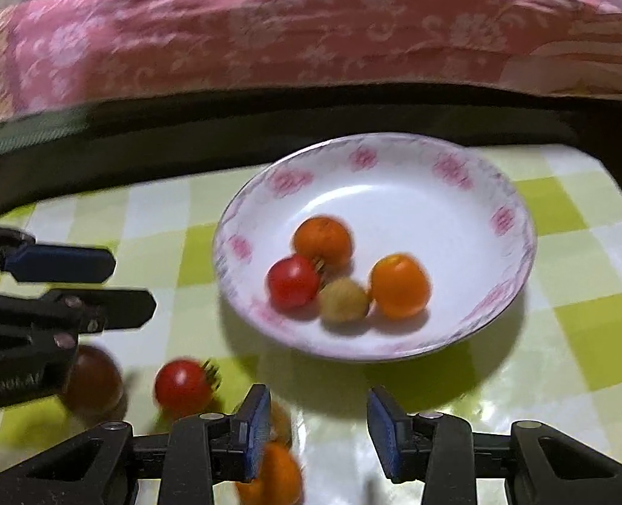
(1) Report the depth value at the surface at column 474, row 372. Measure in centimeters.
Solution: roughly 21.3 cm
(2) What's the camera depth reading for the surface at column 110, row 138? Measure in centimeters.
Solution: roughly 35.4 cm
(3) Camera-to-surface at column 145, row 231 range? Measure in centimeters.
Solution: roughly 33.0 cm
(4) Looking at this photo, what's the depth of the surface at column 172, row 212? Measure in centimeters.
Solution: roughly 33.7 cm
